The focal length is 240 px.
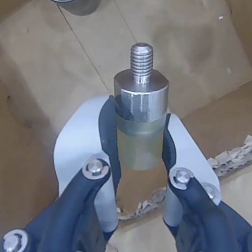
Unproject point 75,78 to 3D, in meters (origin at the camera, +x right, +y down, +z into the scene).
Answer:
(-0.065, -0.060, 0.304)

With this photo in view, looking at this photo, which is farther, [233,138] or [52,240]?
[233,138]

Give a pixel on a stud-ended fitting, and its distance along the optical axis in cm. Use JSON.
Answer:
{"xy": [143, 95], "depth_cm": 10.3}

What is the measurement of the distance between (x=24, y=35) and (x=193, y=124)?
23.1 centimetres

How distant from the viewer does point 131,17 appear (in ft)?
0.916

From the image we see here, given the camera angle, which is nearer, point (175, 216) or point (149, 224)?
point (175, 216)

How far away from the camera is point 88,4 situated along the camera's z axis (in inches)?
9.82

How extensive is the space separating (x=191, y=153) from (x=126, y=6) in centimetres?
23.5

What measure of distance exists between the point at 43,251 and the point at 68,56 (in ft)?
0.859

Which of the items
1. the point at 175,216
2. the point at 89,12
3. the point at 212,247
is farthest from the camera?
the point at 89,12

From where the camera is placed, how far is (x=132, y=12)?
27.8 cm

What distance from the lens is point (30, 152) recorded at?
0.293 metres

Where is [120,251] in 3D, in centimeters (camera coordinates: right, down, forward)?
(-0.4, 8.8, 16.7)

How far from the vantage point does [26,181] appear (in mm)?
258

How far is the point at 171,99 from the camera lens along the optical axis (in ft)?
0.988

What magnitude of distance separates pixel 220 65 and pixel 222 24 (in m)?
0.049

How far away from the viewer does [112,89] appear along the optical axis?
11.99 inches

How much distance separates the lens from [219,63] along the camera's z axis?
28.4 cm
